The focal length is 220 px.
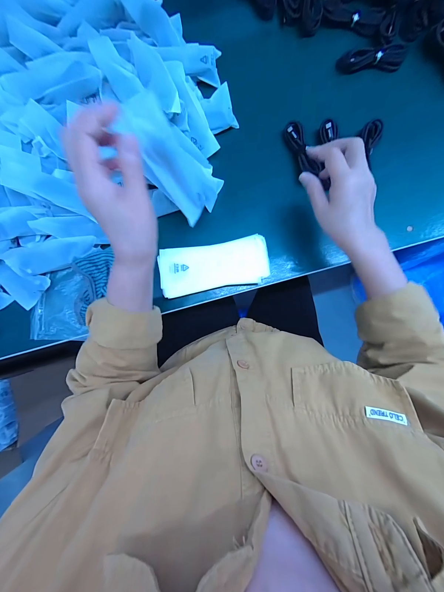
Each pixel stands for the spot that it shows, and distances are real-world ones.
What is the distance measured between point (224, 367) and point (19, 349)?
39.9 centimetres

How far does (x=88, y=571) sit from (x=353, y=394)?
8.94 inches

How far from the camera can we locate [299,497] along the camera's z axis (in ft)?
0.423

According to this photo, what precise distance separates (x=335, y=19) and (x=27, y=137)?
566 millimetres

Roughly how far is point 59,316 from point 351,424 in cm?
45.0

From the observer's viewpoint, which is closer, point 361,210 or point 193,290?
point 361,210

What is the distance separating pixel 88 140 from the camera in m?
0.182

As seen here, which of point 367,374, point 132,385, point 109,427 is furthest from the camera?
point 132,385

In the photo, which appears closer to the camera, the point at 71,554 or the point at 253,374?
the point at 71,554

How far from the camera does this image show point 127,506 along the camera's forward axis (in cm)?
14.5

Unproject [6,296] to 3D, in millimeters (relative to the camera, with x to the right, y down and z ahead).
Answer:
(-391, 0, 393)

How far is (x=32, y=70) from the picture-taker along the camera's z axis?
34.1 centimetres

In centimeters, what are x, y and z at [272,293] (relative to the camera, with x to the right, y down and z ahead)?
(16.3, -0.7, 69.8)

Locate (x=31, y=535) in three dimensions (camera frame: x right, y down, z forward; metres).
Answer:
(-0.124, 0.155, 0.140)

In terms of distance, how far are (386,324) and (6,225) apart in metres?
0.571

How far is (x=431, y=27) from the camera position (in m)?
0.365

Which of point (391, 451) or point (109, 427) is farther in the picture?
point (109, 427)

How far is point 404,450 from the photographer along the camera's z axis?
0.557 ft

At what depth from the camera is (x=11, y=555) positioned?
0.444 feet

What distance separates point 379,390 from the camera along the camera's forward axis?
21.6 cm

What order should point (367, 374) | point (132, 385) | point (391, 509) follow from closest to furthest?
point (391, 509) → point (367, 374) → point (132, 385)

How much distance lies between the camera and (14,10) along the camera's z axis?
302 millimetres

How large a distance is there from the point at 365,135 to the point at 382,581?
51.8 cm
